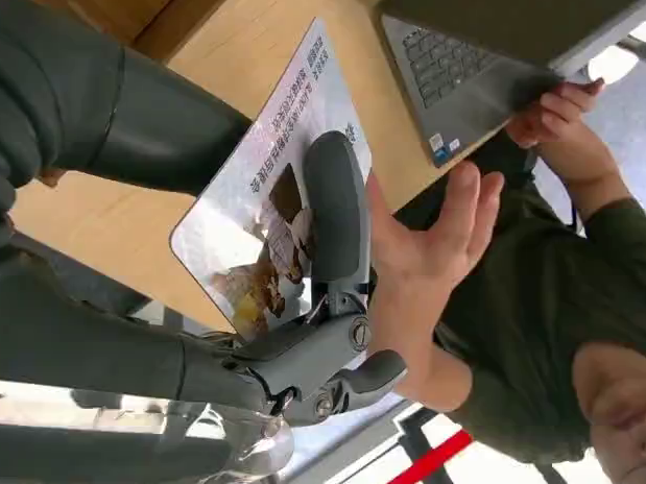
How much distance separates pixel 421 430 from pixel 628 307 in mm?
2737

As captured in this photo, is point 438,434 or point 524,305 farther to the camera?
point 438,434

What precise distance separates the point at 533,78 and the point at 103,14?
0.499 m

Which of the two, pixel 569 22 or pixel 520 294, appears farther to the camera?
pixel 520 294

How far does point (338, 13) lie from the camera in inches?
17.15

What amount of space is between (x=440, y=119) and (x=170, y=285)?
1.324 ft

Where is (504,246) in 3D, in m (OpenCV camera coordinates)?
(0.318, 0.008, 0.786)

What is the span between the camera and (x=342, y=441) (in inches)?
122.98

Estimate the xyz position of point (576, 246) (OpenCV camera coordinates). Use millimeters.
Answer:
(415, 8, 730)

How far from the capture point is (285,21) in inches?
16.48

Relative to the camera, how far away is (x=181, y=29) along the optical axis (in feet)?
0.916

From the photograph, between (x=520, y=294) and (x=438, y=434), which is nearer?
(x=520, y=294)

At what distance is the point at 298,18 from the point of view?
42.2cm

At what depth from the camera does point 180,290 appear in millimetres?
600

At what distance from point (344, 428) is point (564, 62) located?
305.3 centimetres

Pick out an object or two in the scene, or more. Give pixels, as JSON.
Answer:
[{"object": "card", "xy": [276, 206]}]

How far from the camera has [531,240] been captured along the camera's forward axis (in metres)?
0.778

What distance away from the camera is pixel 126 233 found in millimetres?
506
